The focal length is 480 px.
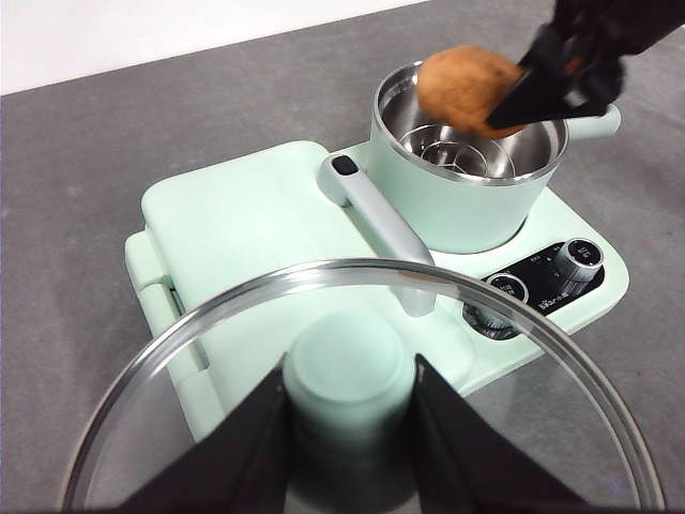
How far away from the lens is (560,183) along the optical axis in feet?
1.85

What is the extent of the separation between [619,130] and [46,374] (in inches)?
27.04

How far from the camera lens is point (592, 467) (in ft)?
1.19

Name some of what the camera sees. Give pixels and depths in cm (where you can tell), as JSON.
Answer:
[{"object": "glass lid", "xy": [194, 333]}, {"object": "pot", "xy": [450, 193], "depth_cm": 36.1}, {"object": "potato", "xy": [462, 88], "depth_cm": 36.3}]

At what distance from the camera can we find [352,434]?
101 millimetres

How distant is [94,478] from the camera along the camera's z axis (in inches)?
5.35

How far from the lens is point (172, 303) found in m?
0.35

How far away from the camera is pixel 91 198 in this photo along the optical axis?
49.3 cm

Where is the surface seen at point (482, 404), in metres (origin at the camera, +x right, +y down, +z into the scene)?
(0.100, 0.112, 0.373)

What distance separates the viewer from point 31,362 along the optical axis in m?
0.38

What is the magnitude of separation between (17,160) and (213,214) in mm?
292

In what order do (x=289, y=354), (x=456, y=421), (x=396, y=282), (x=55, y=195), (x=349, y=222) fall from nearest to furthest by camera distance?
(x=456, y=421) < (x=289, y=354) < (x=396, y=282) < (x=349, y=222) < (x=55, y=195)

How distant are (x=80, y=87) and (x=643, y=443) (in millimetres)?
676

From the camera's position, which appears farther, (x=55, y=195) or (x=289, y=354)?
(x=55, y=195)

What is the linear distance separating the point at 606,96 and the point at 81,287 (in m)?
0.44

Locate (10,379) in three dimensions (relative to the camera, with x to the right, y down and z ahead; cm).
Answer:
(-26.2, 9.4, 37.4)

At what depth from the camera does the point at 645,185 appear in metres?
0.57

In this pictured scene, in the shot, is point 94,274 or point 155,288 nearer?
point 155,288
